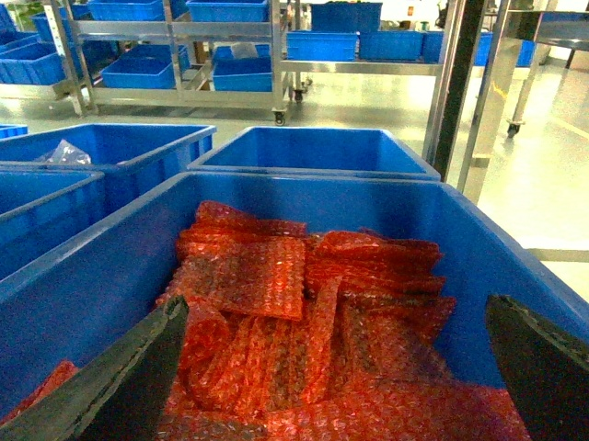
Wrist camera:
The distance between the lens and the surface at 441,277 is 398 millimetres.
The camera depth at the surface at 231,318 is 326 millimetres.
In camera coordinates, the surface at 433,359 has a depth of 326 millimetres.
The distance between the lens and the surface at 265,267 is 384 millimetres.
Along the optical axis, the surface at 457,111 is offset behind the surface at 340,286 by 342 millimetres.
